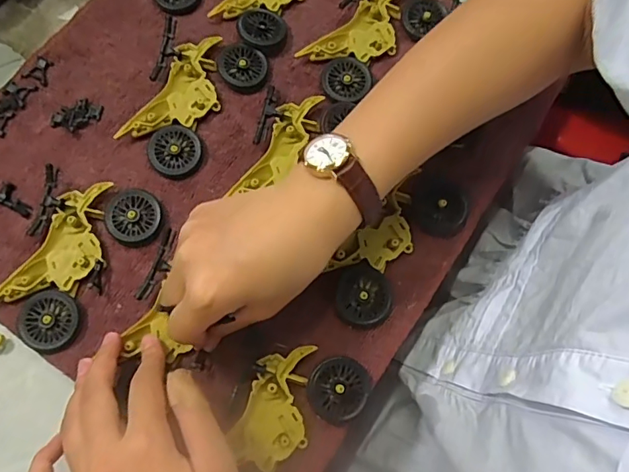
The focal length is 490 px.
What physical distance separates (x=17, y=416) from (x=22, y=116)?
0.677ft

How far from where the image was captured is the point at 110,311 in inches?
12.21

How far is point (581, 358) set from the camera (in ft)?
0.693

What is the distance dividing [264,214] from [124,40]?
21.4 centimetres

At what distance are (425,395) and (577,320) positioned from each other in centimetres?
14.3

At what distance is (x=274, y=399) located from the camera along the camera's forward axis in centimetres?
29.4

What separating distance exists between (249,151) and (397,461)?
24.7cm

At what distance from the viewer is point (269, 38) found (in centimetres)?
37.3

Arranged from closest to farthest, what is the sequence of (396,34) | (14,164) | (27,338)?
(27,338) → (14,164) → (396,34)

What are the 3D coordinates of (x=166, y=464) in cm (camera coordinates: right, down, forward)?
(-7.0, 10.8, 22.9)

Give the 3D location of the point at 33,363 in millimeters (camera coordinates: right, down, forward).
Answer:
(-180, 82, 305)

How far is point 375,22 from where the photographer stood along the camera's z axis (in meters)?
0.387

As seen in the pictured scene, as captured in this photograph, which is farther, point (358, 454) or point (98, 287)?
point (358, 454)

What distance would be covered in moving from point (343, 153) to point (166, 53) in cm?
18.2

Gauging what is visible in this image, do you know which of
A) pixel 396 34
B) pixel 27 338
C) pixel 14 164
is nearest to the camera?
pixel 27 338

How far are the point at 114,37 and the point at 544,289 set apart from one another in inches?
13.74

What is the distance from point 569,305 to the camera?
0.236 m

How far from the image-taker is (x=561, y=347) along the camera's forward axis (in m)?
0.225

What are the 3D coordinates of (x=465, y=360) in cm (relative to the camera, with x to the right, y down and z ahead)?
(9.8, 8.1, 32.6)

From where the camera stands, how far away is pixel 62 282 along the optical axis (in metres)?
0.307

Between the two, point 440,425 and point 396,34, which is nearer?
point 440,425

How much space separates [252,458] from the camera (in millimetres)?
283

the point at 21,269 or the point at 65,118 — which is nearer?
the point at 21,269
